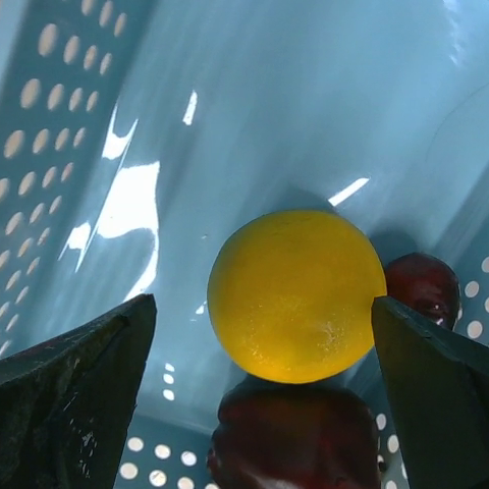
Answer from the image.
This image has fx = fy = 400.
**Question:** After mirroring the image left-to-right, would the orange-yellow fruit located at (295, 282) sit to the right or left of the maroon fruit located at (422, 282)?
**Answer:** Right.

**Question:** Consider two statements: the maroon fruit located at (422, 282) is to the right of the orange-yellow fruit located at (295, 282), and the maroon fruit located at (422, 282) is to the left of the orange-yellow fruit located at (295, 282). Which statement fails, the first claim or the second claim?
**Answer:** The second claim.

